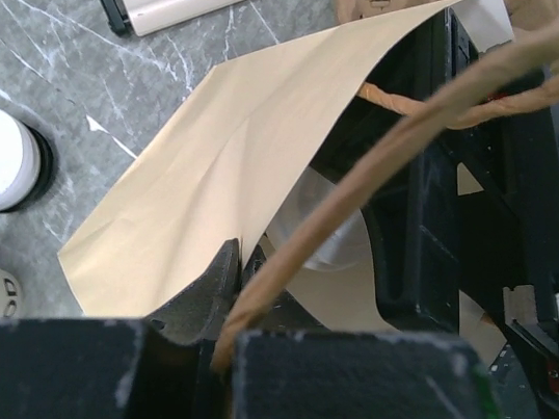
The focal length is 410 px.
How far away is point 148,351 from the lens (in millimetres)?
36

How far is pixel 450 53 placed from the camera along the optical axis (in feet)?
0.389

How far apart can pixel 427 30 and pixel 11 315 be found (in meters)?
0.391

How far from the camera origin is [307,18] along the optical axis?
0.445 m

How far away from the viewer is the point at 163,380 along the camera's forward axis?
43 mm

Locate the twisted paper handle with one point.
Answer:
(398, 138)

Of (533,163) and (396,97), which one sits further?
(396,97)

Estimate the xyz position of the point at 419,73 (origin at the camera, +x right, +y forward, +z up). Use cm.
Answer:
(4.2, 12.3, 4.1)

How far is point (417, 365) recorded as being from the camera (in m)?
0.032

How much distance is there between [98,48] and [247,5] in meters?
0.169

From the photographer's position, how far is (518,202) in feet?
0.362

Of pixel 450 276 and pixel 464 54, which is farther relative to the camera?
pixel 464 54

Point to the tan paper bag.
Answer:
(221,159)

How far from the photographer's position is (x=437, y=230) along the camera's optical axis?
10.0 cm

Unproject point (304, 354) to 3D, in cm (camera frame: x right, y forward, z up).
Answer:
(0.2, 3.3, -1.1)

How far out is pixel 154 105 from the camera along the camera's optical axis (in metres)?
0.418

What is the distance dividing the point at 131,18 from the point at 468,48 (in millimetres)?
368

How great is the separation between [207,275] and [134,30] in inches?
15.13

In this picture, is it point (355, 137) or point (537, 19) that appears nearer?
point (355, 137)
